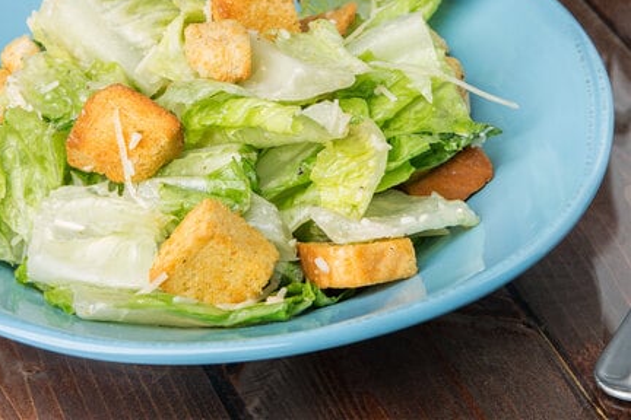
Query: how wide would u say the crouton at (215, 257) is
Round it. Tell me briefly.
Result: Maybe 0.03 metres.
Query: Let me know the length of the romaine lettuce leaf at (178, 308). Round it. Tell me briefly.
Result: 0.07 metres, roughly.
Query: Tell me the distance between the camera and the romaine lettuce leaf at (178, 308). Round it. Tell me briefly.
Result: Roughly 0.57 metres from the viewpoint.
